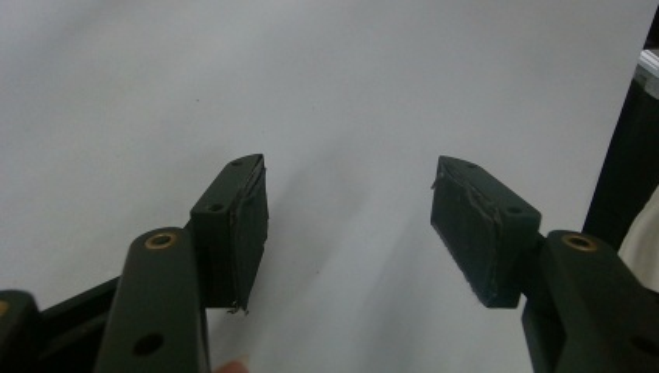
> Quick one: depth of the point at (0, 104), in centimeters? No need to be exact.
12 cm
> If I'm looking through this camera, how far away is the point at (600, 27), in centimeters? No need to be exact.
23 cm
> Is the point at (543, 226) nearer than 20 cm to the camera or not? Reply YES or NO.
YES
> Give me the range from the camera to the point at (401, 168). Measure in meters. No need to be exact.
0.16 m
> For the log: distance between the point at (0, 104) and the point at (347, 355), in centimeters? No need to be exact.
16 cm
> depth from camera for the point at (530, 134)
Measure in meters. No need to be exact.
0.18 m
